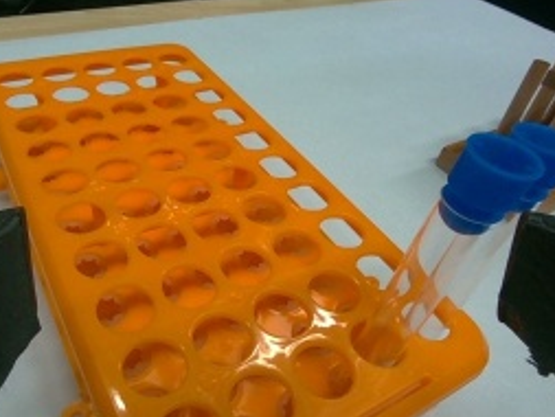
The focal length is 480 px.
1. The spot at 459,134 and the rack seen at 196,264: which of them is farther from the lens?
spot at 459,134
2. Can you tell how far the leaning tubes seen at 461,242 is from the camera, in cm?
12.2
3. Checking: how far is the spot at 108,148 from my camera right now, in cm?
21.0
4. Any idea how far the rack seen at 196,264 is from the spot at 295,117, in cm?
20.7
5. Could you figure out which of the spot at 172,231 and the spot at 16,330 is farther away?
spot at 172,231
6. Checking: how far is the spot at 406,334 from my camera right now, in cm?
15.4
